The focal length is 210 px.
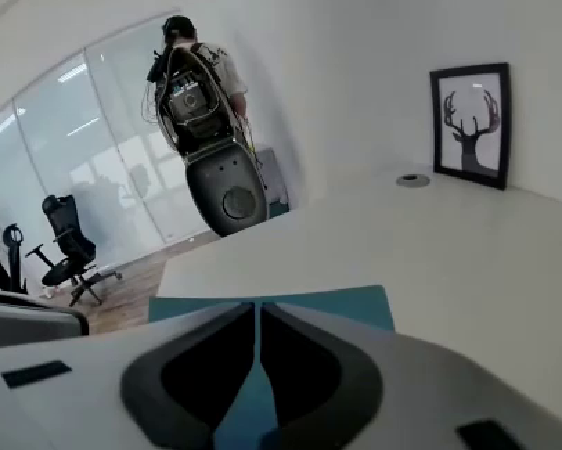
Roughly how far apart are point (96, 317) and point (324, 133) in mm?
2152

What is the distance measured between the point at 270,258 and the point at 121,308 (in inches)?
71.14

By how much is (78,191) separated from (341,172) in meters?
2.554

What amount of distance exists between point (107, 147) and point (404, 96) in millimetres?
2445

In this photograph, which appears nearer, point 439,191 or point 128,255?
point 439,191

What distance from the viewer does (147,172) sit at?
73.63 inches

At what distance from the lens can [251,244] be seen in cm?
35.6

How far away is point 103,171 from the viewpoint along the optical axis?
1692 mm

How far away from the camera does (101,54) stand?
1.249 m

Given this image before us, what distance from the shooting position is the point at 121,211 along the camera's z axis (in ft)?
6.234

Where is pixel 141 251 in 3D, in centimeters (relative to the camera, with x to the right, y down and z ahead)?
(-160.1, 33.4, 213.0)

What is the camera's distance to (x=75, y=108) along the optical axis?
134.7cm

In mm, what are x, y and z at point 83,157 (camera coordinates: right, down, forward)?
(-2035, -666, 1559)

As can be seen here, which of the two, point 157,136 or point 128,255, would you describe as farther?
point 128,255

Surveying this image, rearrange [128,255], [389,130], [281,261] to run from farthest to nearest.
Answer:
[128,255] > [389,130] > [281,261]

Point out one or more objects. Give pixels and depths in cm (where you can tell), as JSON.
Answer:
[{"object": "black swivel chair", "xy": [72, 241], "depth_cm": 133.7}, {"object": "glass partition", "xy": [80, 137]}]

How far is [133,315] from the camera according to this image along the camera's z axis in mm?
1312

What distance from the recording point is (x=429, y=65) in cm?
29.7
